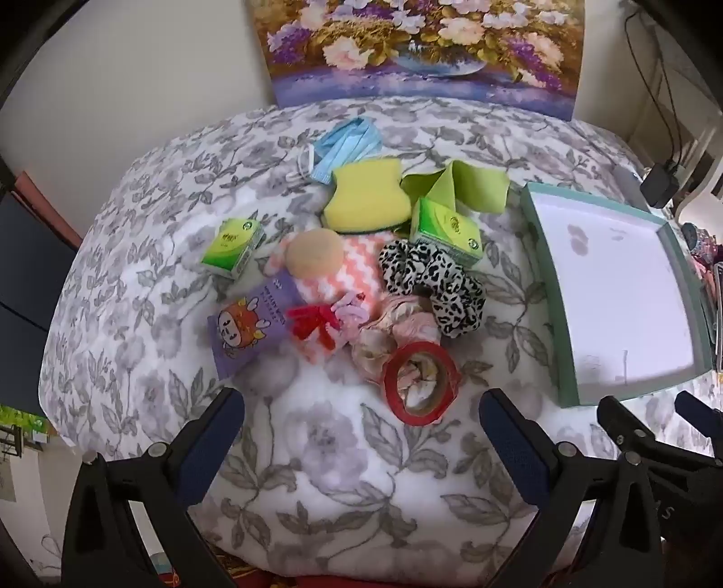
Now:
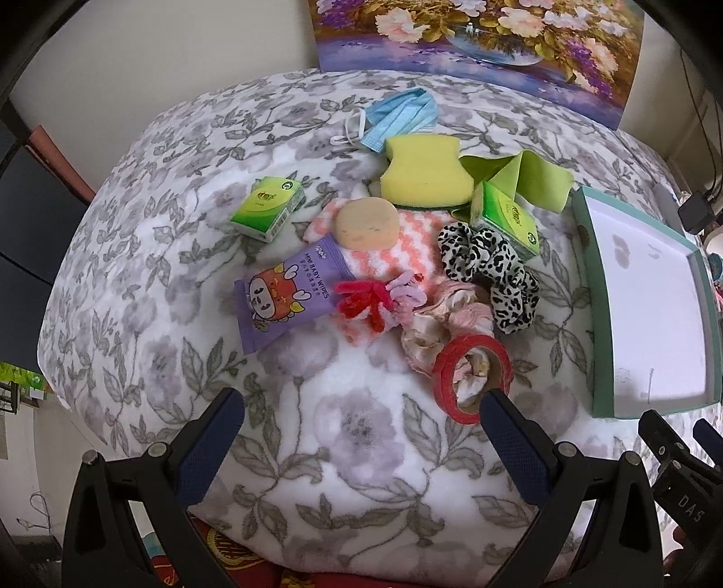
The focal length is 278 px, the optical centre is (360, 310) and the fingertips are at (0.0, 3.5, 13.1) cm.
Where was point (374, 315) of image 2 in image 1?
[324, 335]
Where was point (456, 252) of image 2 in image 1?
[395, 269]
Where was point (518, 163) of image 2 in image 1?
[450, 174]
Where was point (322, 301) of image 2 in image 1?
[280, 327]
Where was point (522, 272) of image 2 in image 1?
[459, 278]
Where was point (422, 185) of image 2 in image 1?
[361, 211]
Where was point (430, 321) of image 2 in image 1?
[378, 334]
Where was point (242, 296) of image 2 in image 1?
[214, 328]
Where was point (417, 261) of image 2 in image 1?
[361, 281]
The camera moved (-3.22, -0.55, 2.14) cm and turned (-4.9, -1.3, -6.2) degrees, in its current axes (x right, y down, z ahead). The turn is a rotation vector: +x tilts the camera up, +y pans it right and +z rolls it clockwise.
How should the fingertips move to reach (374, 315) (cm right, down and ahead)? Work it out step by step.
In image 1: (324, 335)
Lens distortion: small
Corrected for the turn = (324, 335) rotated by (4.9, 1.3, 6.2) degrees = (329, 308)
Disparity in x = 329 - 374 = -45 px
Pixels from centre = 329 - 360 = -31 px
Depth = (focal length * move right - pixels from centre * move ahead) / disparity = (278 * (-3.22) - (-31) * 2.14) / (-45) = (-895.16 - (-66.34)) / (-45) = -828.82 / (-45) = 18.4 cm
Right of the camera = (x - centre x) * depth / focal length = (374 - 360) * 18.4 / 278 = 0.9 cm
Down from the camera = (y - centre y) * depth / focal length = (315 - 310) * 18.4 / 278 = 0.3 cm
From the fingertips = (right, down, depth) - fingertips = (0.9, 0.3, 18.4) - (0.0, 3.5, 13.1) = (0.9, -3.2, 5.3) cm
Between the fingers? no
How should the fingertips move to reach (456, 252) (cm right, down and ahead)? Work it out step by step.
In image 1: (395, 269)
Lens distortion: too large to triangulate
Estimated depth ≈ 18.6 cm
Right of the camera ≈ 6.8 cm
Down from the camera ≈ -4.1 cm
From the fingertips = (right, down, depth) - fingertips = (6.8, -4.1, 18.6) - (0.0, 3.5, 13.1) = (6.8, -7.6, 5.5) cm
Between the fingers? no
